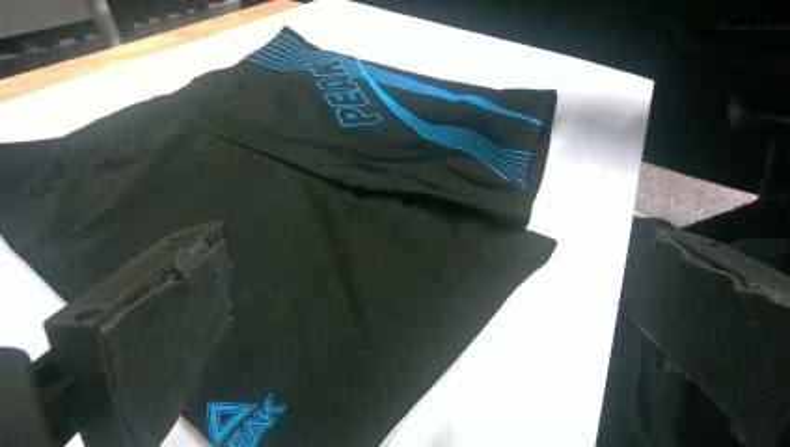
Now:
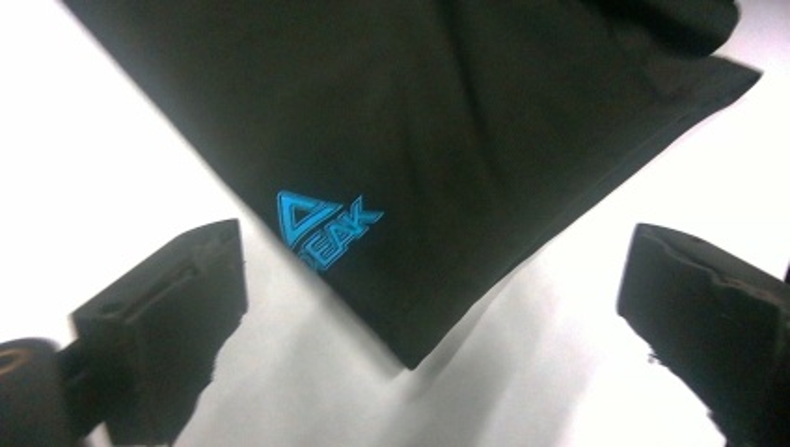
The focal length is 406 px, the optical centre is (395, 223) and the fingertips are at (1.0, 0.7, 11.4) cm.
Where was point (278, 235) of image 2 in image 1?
[208, 438]
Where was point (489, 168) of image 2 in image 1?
[366, 352]
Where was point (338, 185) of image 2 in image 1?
[253, 388]
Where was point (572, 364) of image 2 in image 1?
out of view
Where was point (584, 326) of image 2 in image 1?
out of view
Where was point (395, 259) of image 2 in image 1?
[298, 441]
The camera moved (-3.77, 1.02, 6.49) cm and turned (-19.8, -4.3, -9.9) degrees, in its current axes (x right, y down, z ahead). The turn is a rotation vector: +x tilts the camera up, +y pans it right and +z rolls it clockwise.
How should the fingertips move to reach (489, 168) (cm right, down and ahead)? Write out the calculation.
Match in image 1: (366, 352)
Lens distortion: small
Without the rotation = (366, 352) rotated by (19.8, 4.3, 9.9) degrees = (388, 204)
Shift in x = 388 − 489 = -101 px
Pixels from centre = 388 − 395 = -7 px
Depth = (focal length × move right − pixels from centre × move ahead) / shift = (406 × (-3.77) − (-7) × 6.49) / (-101) = (-1530.62 − (-45.43)) / (-101) = -1485.19 / (-101) = 14.7 cm
Right of the camera = (x − centre x) × depth / focal length = (489 − 395) × 14.7 / 406 = 3.4 cm
Down from the camera = (y − centre y) × depth / focal length = (168 − 223) × 14.7 / 406 = -2.0 cm
Offset = (right, down, depth) − fingertips = (3.4, -2.0, 14.7) − (1.0, 0.7, 11.4) = (2.4, -2.7, 3.3) cm
Between the fingers? no
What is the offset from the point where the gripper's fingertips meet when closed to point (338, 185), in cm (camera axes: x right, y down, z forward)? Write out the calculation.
Match in image 1: (253, 388)
Lens distortion: small
Without the rotation = (253, 388) rotated by (19.8, 4.3, 9.9) degrees = (282, 217)
Shift in x = 282 − 338 = -56 px
Pixels from centre = 282 − 395 = -113 px
Depth = (focal length × move right − pixels from centre × move ahead) / shift = (406 × (-3.77) − (-113) × 6.49) / (-56) = (-1530.62 − (-733.37)) / (-56) = -797.25 / (-56) = 14.2 cm
Right of the camera = (x − centre x) × depth / focal length = (338 − 395) × 14.2 / 406 = -2.0 cm
Down from the camera = (y − centre y) × depth / focal length = (185 − 223) × 14.2 / 406 = -1.3 cm
Offset = (right, down, depth) − fingertips = (-2.0, -1.3, 14.2) − (1.0, 0.7, 11.4) = (-3.0, -2.0, 2.8) cm
Between the fingers? no
